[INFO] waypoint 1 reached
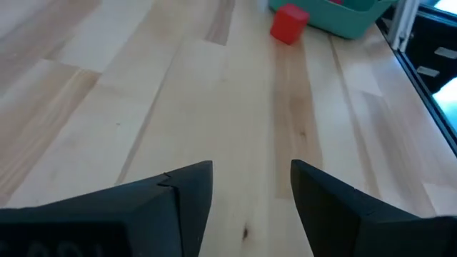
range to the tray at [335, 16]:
28.7 centimeters.
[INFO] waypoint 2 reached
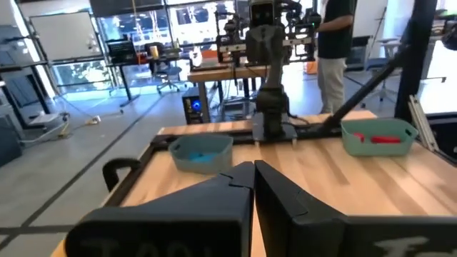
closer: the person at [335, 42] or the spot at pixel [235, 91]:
The person at [335, 42].
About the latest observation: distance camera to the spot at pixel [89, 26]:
407.4 centimeters.
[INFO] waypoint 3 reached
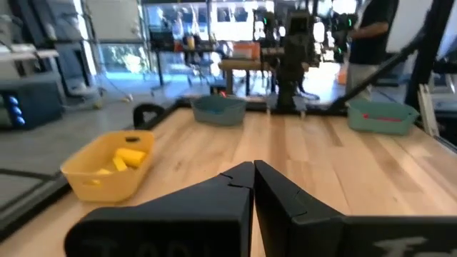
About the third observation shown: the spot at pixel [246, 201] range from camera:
6.5 centimeters.
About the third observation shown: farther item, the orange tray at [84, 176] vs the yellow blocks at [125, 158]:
The yellow blocks.
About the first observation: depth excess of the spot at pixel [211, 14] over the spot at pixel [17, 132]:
13.4 centimeters.
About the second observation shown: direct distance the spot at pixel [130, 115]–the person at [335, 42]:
310.9 centimeters.
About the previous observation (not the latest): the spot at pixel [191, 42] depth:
420.5 centimeters.
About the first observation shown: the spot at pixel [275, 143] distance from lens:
17.3 centimeters.
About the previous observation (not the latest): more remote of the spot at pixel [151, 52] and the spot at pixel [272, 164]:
The spot at pixel [151, 52].
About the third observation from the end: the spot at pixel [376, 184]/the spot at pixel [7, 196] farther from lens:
The spot at pixel [376, 184].
